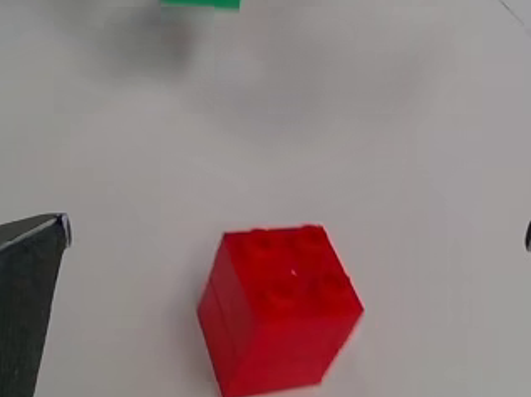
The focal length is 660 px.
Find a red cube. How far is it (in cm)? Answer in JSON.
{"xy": [278, 307], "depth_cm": 16.5}
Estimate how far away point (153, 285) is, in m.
0.21
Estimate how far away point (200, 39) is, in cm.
30.2
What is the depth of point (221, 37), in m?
0.31
